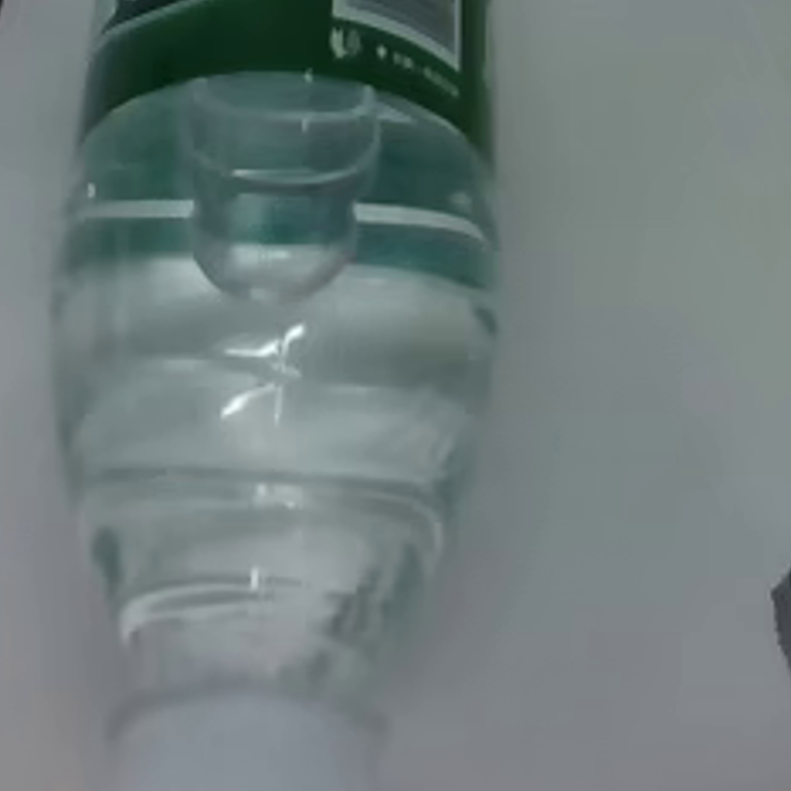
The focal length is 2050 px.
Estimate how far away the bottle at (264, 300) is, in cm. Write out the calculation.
True size ≈ 5.7 cm
Opposite edges: (56, 300), (493, 300)
Size in pixels = 493 - 56 = 437 px
Distance from the camera = focal length * true size / size in pixels = 2050 * 5.7 / 437 = 26.7 cm
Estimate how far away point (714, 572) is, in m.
0.29
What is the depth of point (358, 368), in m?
0.26
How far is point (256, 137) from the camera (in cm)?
26.4
